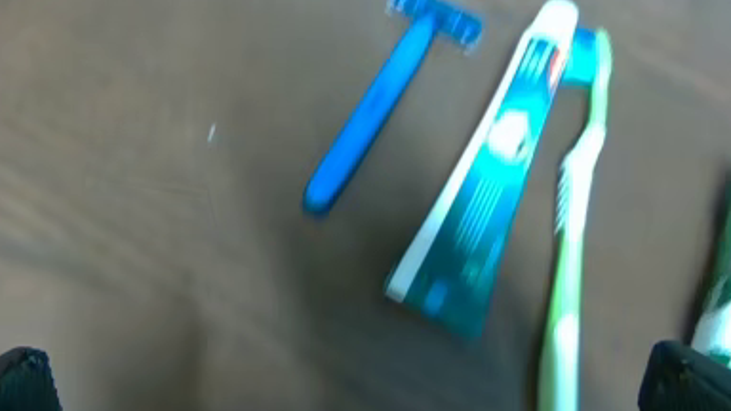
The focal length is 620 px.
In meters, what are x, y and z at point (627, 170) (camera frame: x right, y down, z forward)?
(0.104, -0.014, 0.251)

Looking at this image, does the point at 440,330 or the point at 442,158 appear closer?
the point at 440,330

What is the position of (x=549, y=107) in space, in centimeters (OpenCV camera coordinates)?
(6.9, -3.7, 23.5)

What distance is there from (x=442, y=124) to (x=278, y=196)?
0.239 ft

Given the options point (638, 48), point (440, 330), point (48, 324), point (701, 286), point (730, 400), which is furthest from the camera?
point (638, 48)

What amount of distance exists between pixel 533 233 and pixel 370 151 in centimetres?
6.6

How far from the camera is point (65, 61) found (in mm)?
221

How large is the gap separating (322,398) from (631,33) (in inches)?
8.71

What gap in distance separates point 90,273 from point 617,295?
17.7cm

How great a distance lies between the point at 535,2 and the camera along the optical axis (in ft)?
0.94

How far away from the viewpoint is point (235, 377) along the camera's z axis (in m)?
0.18

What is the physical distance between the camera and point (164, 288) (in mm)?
191

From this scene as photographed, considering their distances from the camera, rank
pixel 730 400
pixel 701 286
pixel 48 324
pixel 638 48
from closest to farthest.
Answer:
pixel 730 400
pixel 48 324
pixel 701 286
pixel 638 48

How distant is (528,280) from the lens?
0.22 metres

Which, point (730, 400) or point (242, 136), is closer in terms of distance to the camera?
point (730, 400)

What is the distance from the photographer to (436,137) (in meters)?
0.24

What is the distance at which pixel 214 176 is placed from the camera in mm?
212

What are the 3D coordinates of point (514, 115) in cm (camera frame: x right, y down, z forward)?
(5.4, -3.3, 22.8)

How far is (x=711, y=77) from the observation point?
288 mm

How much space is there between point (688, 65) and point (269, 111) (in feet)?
0.65

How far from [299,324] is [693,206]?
16.4cm

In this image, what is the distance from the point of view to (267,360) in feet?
0.62

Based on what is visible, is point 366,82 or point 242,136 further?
point 366,82
